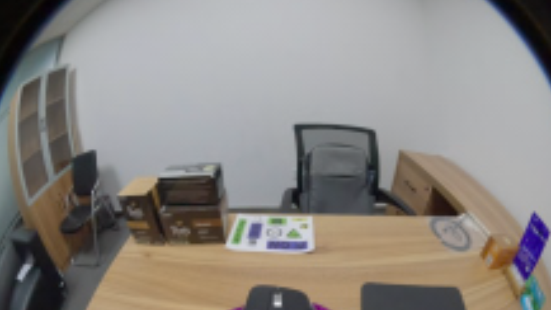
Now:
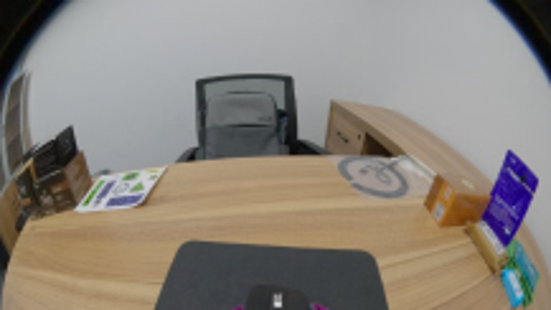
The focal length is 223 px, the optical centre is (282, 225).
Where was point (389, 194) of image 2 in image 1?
[460, 248]
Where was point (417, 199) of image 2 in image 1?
[476, 251]
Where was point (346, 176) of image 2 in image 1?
[437, 235]
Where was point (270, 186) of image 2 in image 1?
[397, 243]
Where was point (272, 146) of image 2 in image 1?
[364, 196]
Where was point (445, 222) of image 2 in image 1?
[491, 266]
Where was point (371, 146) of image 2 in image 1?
[436, 198]
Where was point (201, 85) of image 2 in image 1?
[299, 130]
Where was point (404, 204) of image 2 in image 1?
[468, 255]
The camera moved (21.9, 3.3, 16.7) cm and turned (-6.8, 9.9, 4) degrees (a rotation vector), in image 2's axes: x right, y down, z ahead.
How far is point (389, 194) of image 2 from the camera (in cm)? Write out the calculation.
Same point in image 1: (460, 248)
Lens distortion: too large to triangulate
Depth by eye: about 39.2 cm
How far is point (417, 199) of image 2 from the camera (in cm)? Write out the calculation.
Same point in image 1: (476, 251)
Lens distortion: too large to triangulate
Depth by eye: about 39.4 cm
